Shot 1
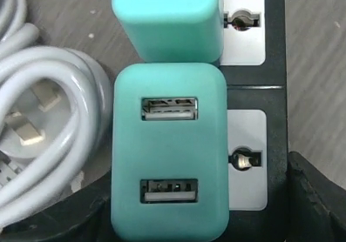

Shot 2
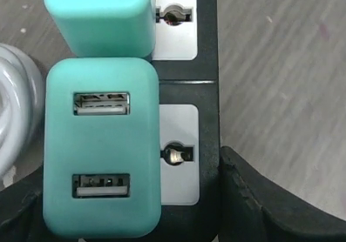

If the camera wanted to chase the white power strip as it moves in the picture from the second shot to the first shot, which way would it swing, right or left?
right
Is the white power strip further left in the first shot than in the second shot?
no
